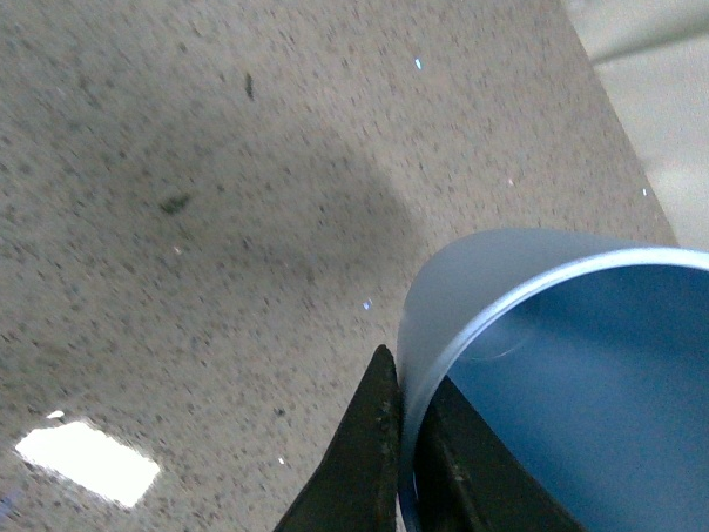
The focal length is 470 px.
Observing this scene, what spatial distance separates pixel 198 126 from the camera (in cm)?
19.9

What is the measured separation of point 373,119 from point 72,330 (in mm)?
173

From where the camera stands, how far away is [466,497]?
0.200ft

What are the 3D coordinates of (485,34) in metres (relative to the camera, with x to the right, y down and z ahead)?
(0.084, -0.148, 0.302)

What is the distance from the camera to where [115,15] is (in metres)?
0.18

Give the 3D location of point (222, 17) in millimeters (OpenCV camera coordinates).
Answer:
(-58, -109, 206)

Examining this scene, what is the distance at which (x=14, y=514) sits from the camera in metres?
0.16

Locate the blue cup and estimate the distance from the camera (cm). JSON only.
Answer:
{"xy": [589, 391], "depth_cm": 13.9}

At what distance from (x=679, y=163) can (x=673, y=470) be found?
35.7 cm

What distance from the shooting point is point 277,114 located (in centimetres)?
22.0

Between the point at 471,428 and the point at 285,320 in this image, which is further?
the point at 285,320

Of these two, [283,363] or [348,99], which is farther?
[348,99]

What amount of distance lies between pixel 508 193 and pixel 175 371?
23.3 cm

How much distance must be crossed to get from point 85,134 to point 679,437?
0.21 m

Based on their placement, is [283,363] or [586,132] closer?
[283,363]

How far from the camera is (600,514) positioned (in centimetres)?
11.8

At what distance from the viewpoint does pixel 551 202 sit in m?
0.34

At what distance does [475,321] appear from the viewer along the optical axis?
7.2cm
